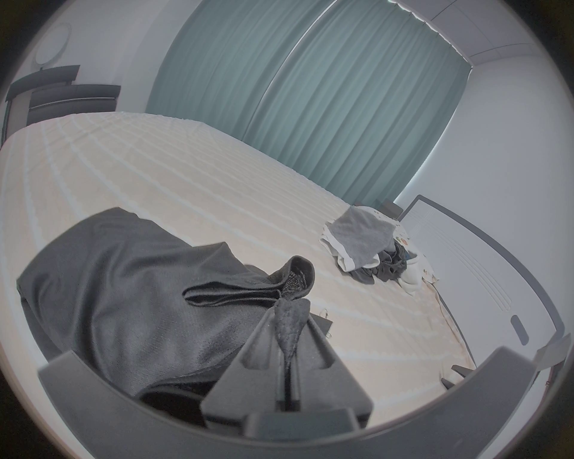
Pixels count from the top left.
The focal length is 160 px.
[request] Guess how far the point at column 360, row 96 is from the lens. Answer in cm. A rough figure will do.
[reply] 108 cm
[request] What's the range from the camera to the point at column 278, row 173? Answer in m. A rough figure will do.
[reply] 0.83 m
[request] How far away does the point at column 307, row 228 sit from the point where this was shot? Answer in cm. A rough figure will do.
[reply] 44 cm
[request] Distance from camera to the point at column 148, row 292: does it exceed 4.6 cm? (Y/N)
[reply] Y
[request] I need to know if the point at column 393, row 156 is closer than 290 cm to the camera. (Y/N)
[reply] Y
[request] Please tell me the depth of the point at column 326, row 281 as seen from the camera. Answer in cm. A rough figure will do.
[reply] 29 cm
